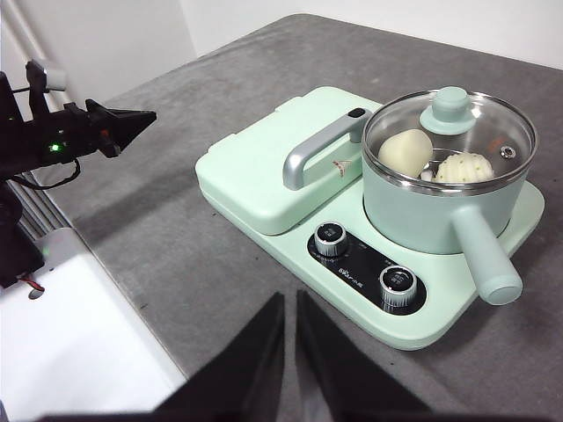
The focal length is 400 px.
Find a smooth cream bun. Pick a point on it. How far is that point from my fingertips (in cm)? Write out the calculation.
Where the fingertips would meet: at (291, 304), depth ≈ 12.3 cm
Smooth cream bun: at (405, 152), depth ≈ 41.5 cm
Forward = object depth - fingertip depth = 41.5 - 12.3 = 29.2 cm
Right of the fingertips ≈ 12.1 cm
Down from the fingertips ≈ -9.0 cm
Distance = sqrt(forward^2 + right^2 + down^2) = sqrt(29.2^2 + 12.1^2 + (-9.0)^2) = 32.9 cm
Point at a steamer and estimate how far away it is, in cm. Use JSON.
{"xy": [432, 207], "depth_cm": 35.3}
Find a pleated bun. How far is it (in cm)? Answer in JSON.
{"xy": [463, 167], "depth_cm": 38.1}
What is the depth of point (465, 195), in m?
0.34
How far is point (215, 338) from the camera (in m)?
0.43
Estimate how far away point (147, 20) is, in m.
1.48
